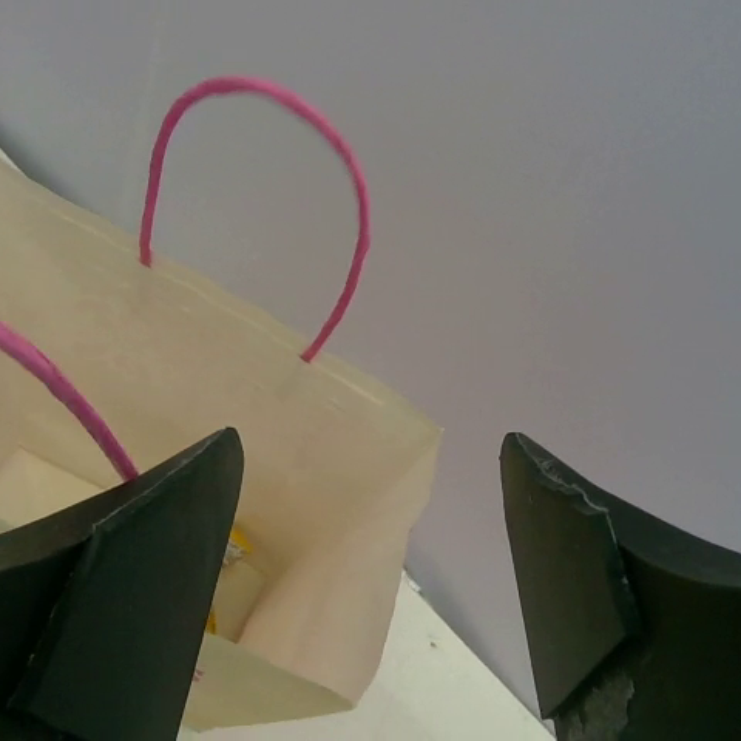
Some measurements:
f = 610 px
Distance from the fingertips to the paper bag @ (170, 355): eighteen centimetres.
